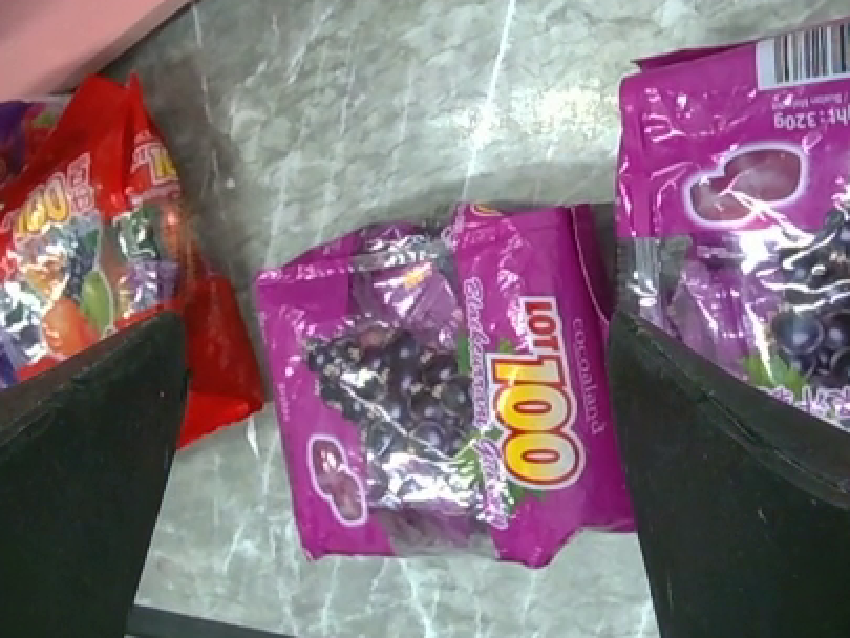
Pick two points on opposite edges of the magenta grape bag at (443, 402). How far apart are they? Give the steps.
Real span ≈ 12.5 cm
Edge pixels: (429, 228), (456, 548)
Apparent span = sqrt((456 - 429)^2 + (548 - 228)^2) = 321 px
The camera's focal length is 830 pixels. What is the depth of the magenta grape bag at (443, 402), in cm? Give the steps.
Depth = focal length * real span / apparent span = 830 * 12.5 / 321 = 32.3 cm
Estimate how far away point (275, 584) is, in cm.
46.2
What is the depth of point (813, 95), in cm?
24.7
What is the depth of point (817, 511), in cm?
6.8
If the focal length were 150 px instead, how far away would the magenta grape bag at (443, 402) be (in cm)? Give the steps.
Depth = focal length * real span / apparent span = 150 * 12.5 / 321 = 5.8 cm
